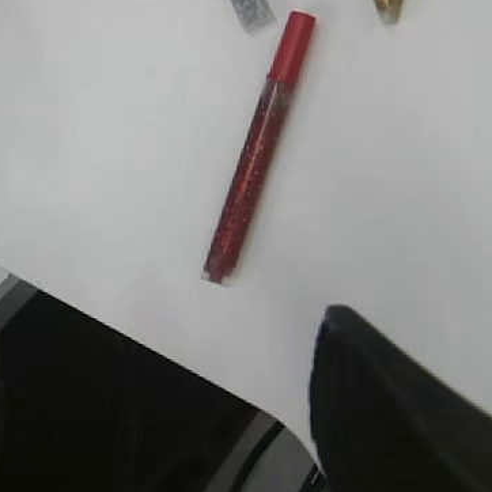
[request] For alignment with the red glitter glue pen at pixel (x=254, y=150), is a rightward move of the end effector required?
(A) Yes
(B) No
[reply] A
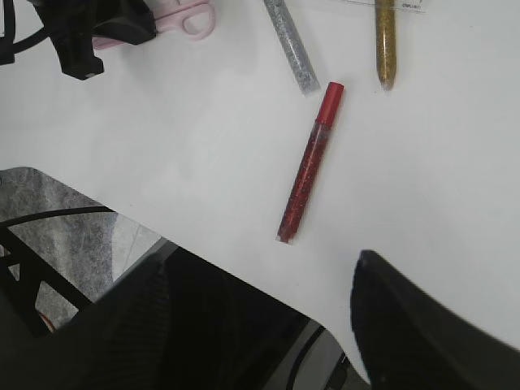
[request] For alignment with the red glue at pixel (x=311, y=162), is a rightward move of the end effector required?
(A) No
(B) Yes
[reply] B
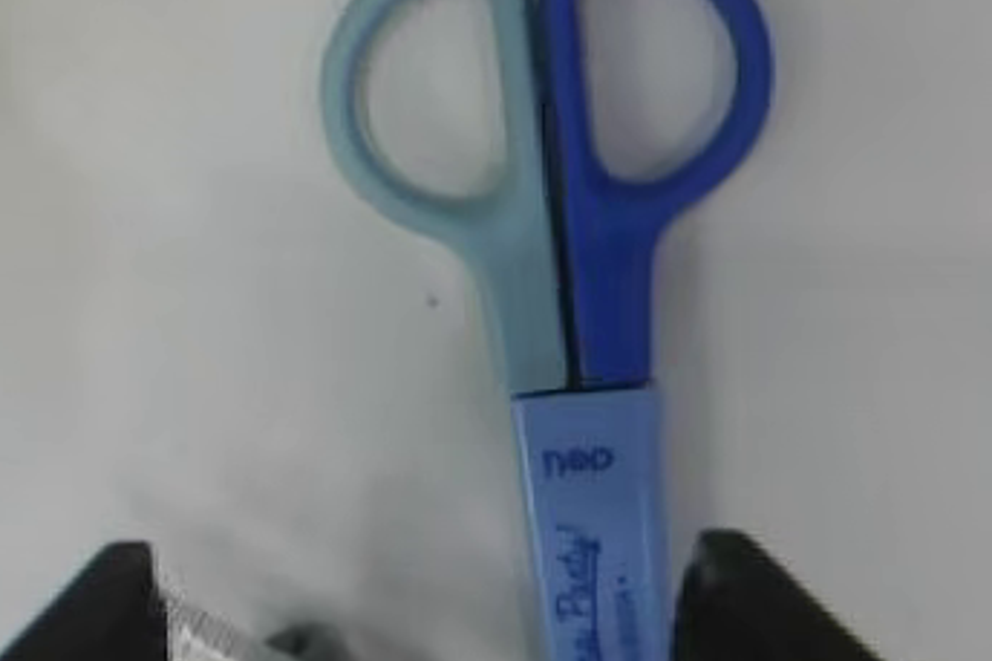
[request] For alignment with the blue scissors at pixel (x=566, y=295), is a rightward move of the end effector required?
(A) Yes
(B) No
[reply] A
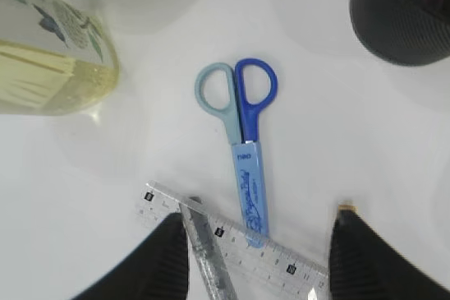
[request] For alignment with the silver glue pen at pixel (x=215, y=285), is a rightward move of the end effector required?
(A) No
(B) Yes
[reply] A
